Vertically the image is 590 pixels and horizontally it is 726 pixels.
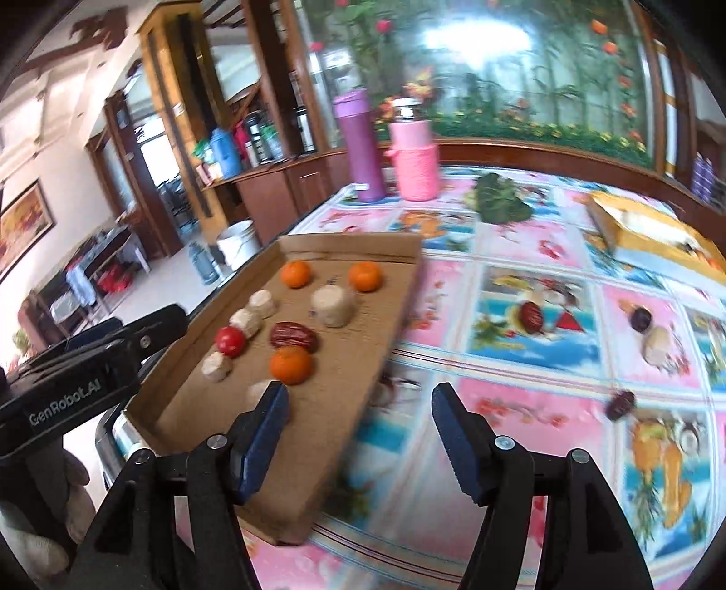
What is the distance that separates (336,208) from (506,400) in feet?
1.477

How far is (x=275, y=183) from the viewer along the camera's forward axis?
1.402 m

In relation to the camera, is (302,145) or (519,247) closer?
(519,247)

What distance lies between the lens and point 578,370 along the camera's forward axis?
167mm

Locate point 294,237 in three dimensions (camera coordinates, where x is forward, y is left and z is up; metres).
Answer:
(0.360, 0.087, 0.103)

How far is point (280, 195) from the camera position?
4.759 feet

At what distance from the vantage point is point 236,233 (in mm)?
1885

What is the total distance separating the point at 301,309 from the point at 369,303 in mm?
73

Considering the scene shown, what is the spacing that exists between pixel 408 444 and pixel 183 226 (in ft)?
15.570

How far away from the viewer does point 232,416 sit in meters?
0.204

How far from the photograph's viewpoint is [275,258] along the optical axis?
366mm

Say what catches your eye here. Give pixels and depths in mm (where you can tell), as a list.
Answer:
- dark fruit [641, 318]
- red date [532, 316]: 201 mm
- dark date [620, 405]
- pale cake [657, 347]
- cardboard tray [317, 435]: 181 mm

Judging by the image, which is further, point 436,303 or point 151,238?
point 151,238

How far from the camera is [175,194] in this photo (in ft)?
10.911

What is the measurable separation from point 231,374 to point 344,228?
289 millimetres

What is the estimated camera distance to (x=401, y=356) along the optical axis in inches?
8.76

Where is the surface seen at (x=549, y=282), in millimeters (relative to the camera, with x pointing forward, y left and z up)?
(244, -202, 32)

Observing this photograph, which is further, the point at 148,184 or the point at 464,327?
the point at 148,184
